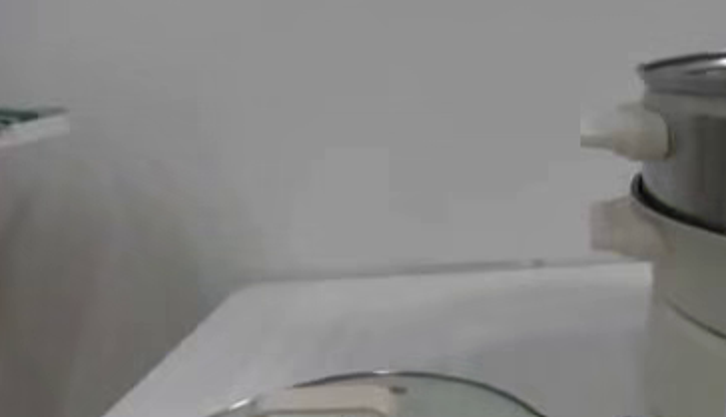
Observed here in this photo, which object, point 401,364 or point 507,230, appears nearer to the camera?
point 401,364

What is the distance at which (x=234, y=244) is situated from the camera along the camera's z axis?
77.7cm

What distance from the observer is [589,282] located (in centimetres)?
63.7

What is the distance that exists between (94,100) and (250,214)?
20.1cm

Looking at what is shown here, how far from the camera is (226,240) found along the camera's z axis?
778 mm

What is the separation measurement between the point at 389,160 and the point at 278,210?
14.0cm

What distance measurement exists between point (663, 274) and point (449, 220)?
375 millimetres

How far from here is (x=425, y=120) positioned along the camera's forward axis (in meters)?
0.69

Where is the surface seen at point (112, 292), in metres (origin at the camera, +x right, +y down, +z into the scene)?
(-0.295, 0.102, 0.826)

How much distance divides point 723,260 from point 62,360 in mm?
810

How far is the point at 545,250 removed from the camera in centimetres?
70.2

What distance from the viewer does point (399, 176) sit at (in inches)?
28.19

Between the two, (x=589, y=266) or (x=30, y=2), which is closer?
(x=589, y=266)

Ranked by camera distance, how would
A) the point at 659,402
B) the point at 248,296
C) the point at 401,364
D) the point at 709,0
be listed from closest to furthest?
the point at 659,402 < the point at 401,364 < the point at 709,0 < the point at 248,296

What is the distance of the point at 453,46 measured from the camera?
26.35 inches

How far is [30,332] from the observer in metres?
0.86

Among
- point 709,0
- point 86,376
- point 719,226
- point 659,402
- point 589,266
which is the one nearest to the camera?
point 719,226

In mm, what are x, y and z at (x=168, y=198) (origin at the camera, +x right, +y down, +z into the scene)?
(-214, -9, 778)

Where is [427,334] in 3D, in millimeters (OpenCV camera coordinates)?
(58, 112, 576)

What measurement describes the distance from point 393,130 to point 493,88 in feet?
0.37

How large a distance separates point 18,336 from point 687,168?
0.83m

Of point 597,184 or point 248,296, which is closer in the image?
point 597,184

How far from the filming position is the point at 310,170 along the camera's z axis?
28.95 inches
